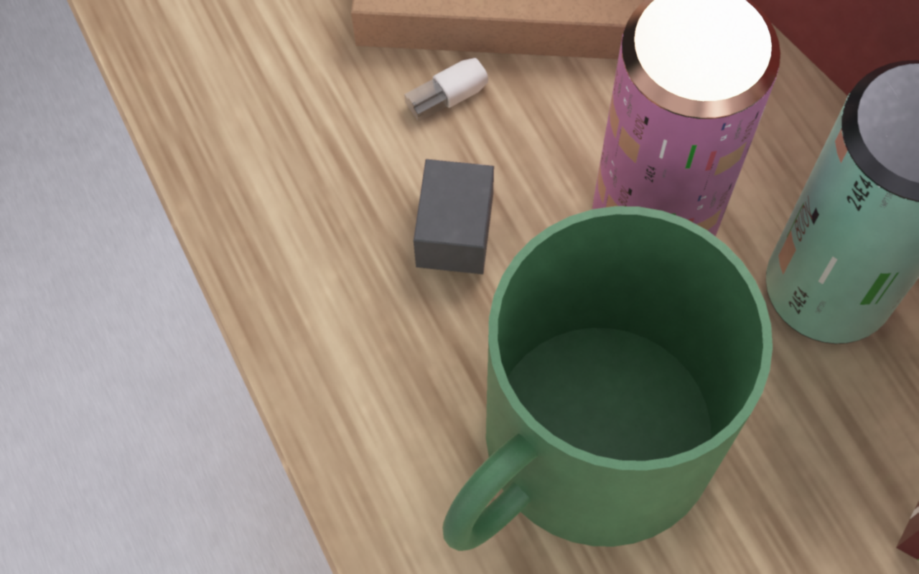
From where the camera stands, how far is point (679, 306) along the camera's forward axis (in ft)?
1.653

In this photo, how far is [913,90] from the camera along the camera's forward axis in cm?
44.1

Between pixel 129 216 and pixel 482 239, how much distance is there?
3.802 feet

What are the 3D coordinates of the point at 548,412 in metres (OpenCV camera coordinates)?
(0.035, 0.050, 0.534)

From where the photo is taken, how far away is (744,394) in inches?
18.04

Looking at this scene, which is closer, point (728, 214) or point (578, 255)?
point (578, 255)

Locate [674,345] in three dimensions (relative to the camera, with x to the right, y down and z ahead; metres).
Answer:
(0.085, 0.023, 0.534)

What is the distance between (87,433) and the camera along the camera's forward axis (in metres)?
1.516

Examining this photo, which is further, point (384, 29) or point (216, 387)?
point (216, 387)

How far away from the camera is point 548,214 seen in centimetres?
57.4

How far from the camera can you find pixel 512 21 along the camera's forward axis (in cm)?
58.1

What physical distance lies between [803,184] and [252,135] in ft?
0.783

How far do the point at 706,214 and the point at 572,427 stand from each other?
0.098m

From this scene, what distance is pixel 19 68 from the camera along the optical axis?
170.7 cm

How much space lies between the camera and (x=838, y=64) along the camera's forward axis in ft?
1.923

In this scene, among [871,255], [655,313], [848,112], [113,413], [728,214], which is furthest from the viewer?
[113,413]

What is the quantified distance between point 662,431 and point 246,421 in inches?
41.06
